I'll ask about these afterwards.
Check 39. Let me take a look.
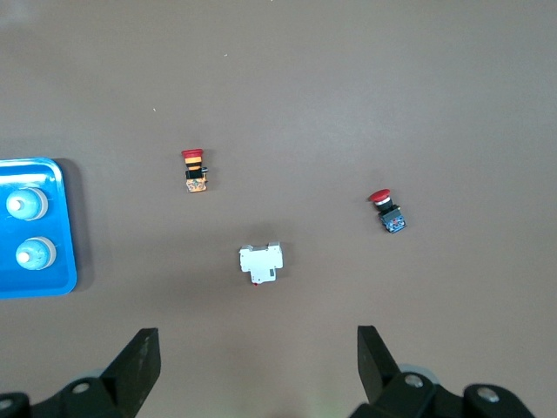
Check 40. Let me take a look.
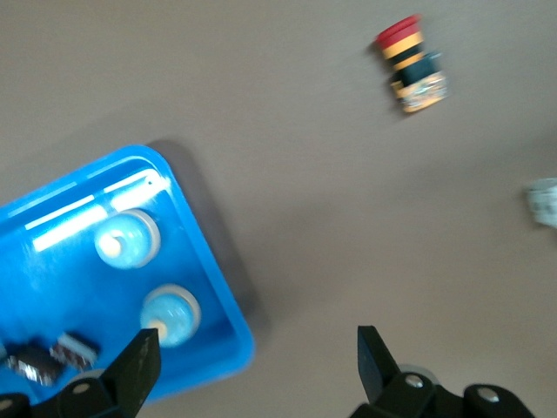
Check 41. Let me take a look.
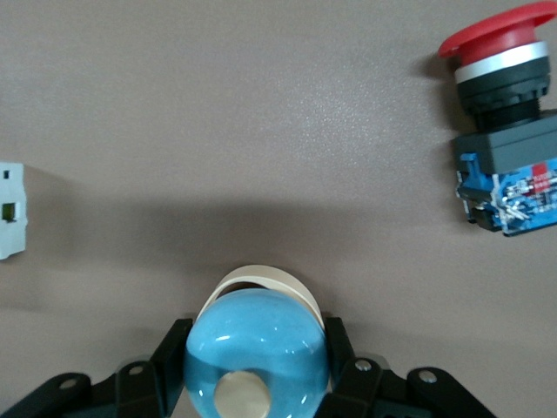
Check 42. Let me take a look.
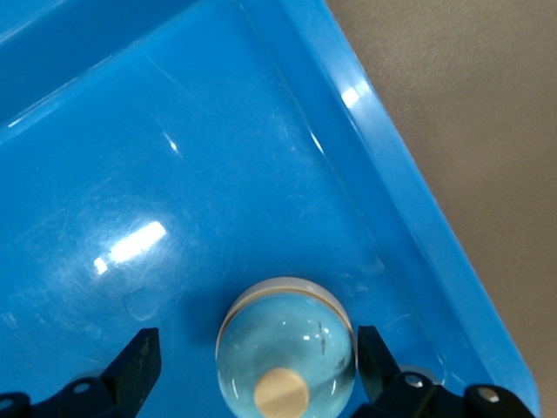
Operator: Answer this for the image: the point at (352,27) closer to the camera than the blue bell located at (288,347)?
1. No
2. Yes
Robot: 1
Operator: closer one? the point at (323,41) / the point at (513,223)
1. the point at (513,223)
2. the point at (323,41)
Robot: 2
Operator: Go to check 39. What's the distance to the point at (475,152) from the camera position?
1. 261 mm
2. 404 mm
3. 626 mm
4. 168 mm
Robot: 3
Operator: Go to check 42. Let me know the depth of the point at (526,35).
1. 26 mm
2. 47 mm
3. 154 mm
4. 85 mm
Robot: 3
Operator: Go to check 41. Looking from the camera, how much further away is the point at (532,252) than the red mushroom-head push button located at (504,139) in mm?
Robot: 31 mm.
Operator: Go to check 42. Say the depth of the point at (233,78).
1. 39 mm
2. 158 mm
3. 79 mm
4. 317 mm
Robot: 2
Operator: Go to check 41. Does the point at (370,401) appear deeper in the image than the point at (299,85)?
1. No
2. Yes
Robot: 1
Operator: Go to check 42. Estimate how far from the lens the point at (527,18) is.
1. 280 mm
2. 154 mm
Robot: 2
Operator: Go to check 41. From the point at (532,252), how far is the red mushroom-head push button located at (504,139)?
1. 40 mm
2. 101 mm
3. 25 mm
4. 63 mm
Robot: 4
